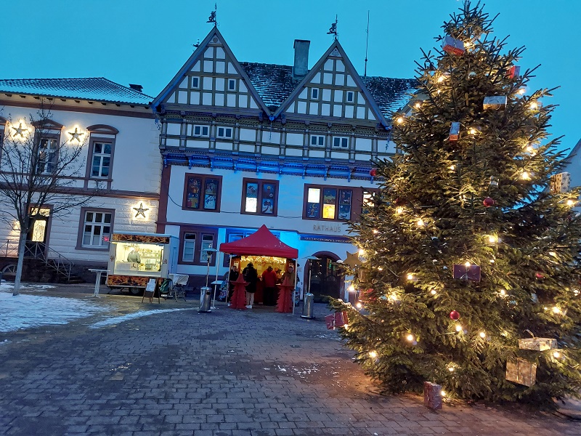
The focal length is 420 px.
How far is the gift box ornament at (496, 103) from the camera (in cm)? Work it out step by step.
Edge pixels: (482, 103), (506, 102)
True size ~ 36.5 cm
Size in pixels = sqrt((506 - 482)**2 + (103 - 102)**2) = 24 px
Depth = focal length * true size / size in pixels = 420 * 36.5 / 24 = 638.8 cm
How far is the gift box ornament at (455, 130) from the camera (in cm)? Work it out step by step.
Edge pixels: (455, 121), (453, 141)
True size ~ 31.9 cm
Size in pixels = sqrt((455 - 453)**2 + (141 - 121)**2) = 20 px
Depth = focal length * true size / size in pixels = 420 * 31.9 / 20 = 669.9 cm
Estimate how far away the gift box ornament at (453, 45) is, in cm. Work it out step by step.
Edge pixels: (442, 42), (464, 49)
True size ~ 39.5 cm
Size in pixels = sqrt((464 - 442)**2 + (49 - 42)**2) = 23 px
Depth = focal length * true size / size in pixels = 420 * 39.5 / 23 = 721.3 cm
